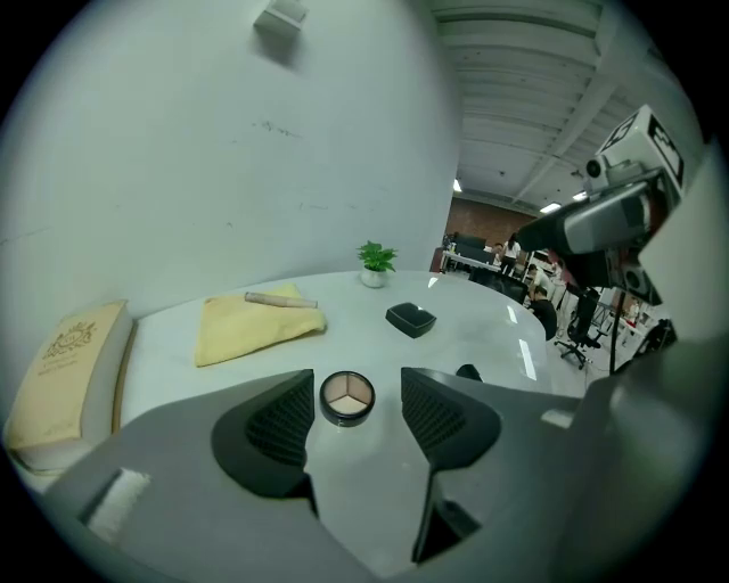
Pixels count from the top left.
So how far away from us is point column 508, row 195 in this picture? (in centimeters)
Looks like 353.2 centimeters.
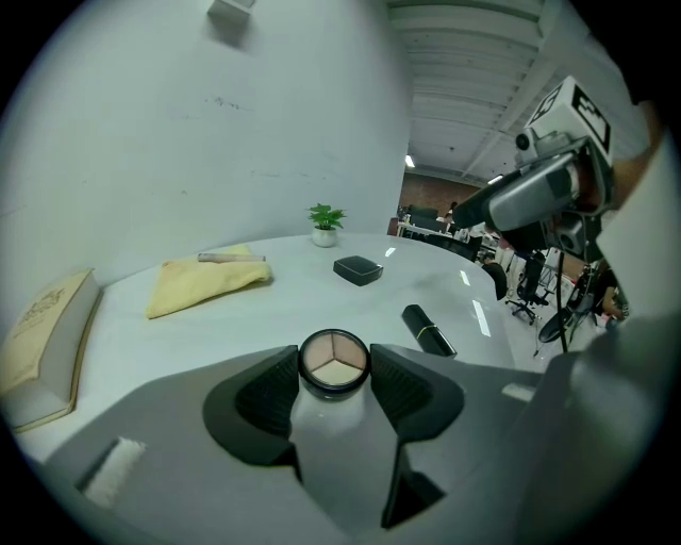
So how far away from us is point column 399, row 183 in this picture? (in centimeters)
Looks like 157.9 centimeters.
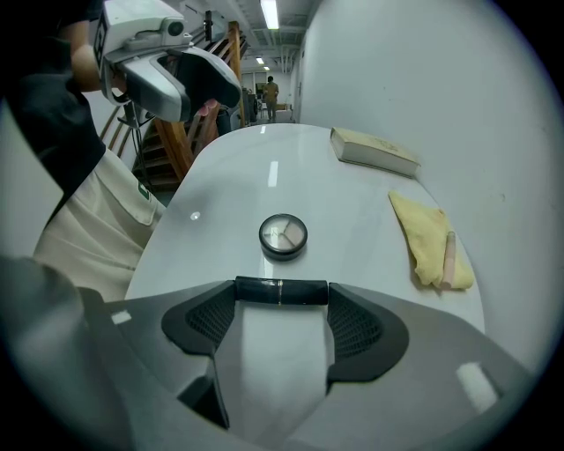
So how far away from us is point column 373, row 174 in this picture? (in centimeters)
Looks like 25.0 centimeters.
